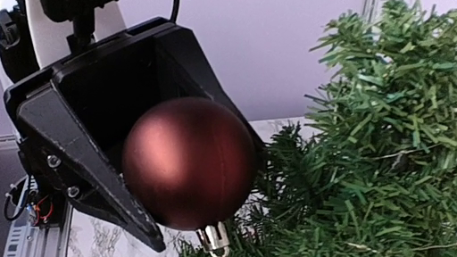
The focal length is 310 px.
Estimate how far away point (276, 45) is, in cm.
74.6
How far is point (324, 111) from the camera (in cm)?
19.4
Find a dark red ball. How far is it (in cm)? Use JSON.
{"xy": [189, 152], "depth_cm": 9.1}
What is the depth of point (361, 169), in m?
0.152
